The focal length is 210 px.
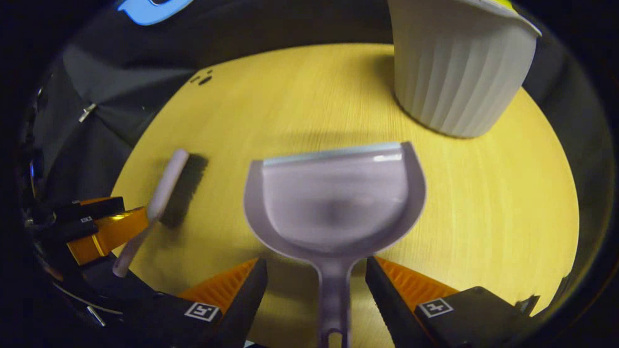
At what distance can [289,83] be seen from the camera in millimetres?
400

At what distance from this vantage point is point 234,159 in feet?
1.101

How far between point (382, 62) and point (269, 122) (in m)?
0.305

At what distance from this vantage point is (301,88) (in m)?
0.382

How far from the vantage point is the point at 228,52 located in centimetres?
50.3

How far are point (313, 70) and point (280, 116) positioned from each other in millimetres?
172

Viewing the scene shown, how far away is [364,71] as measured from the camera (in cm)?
36.8

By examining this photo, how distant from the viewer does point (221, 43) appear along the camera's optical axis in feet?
1.486

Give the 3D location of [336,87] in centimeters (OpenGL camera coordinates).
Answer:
(5.3, 19.4, -35.9)

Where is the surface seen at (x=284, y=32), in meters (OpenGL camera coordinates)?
(-0.074, 0.459, -0.429)

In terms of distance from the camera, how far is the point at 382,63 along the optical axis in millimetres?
371

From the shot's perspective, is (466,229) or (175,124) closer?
(466,229)

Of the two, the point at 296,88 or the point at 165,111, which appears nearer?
the point at 296,88

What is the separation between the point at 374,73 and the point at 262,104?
24.9cm

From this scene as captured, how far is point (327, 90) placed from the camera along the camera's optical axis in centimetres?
36.1

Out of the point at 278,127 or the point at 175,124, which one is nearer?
the point at 278,127

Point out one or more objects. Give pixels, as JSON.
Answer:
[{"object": "dustpan", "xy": [337, 204]}, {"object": "bin", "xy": [453, 55]}]

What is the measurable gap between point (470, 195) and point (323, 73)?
389 mm
